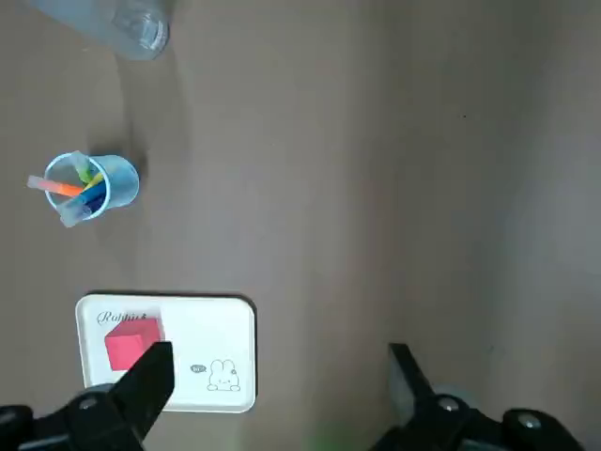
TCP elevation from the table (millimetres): 438
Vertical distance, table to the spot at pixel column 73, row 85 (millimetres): 0
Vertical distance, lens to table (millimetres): 581
